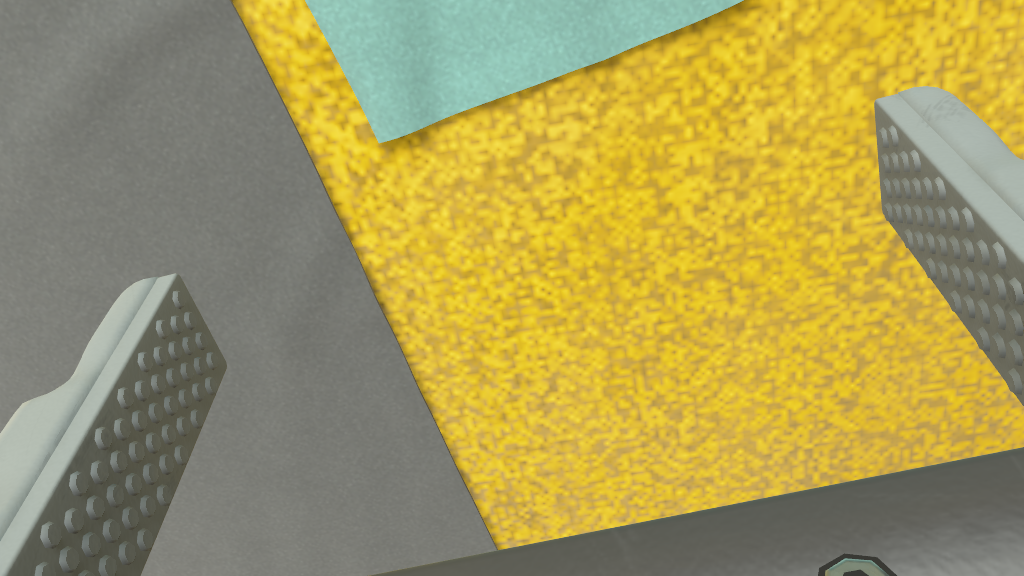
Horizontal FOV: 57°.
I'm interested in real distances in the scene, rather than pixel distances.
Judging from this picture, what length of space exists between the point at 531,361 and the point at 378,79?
135 mm

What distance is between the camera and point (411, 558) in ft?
1.497

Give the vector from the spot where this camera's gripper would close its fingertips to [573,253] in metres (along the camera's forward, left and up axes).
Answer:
(0.216, -0.022, 0.006)

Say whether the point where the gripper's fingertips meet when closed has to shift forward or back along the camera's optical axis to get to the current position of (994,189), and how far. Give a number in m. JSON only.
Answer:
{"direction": "back", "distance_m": 0.041}

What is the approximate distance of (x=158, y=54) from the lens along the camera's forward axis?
12.77 inches

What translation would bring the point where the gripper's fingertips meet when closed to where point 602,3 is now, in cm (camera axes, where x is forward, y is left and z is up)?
(16.3, -2.8, 8.7)

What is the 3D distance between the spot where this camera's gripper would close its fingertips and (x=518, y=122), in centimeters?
19.5

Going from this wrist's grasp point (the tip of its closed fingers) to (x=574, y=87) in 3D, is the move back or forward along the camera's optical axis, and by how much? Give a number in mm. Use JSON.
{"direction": "forward", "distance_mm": 181}

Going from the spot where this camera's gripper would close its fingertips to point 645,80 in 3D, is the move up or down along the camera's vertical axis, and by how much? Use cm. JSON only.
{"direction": "up", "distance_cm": 6.5}

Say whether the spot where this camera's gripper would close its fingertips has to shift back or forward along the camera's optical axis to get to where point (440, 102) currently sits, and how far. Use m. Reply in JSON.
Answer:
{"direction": "forward", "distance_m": 0.181}

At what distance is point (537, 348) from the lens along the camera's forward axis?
39.3 centimetres

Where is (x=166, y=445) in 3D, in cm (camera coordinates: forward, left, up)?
(13.9, 5.1, -2.3)

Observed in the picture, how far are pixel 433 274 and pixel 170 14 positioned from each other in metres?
0.132

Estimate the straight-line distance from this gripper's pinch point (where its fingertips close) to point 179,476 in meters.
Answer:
0.063

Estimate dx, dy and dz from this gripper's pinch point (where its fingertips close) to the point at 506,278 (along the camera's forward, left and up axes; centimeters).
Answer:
(22.2, 0.4, -0.4)

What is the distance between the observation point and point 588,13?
316 mm

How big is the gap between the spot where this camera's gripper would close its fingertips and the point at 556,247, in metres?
0.216

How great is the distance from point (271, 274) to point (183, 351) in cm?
22.6

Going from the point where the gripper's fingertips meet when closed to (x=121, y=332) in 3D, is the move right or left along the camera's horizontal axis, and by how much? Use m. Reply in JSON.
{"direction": "left", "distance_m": 0.060}

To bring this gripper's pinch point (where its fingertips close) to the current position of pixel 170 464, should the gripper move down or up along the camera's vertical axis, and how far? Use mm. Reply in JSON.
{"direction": "down", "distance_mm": 33}
